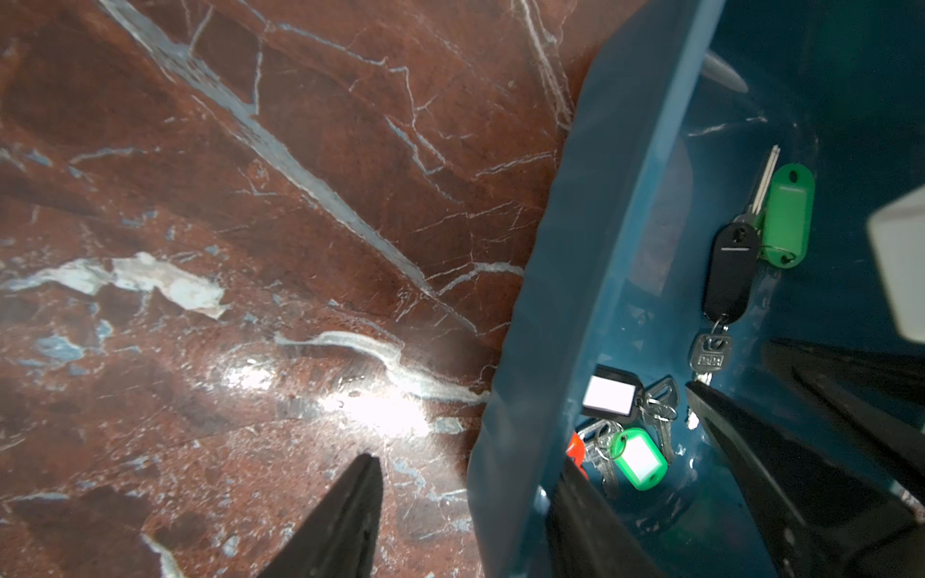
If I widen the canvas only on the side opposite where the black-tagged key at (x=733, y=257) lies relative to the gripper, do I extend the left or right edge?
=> left
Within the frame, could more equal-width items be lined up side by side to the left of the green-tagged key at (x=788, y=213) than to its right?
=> yes
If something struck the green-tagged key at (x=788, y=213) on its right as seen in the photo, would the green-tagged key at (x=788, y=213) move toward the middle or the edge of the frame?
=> the middle
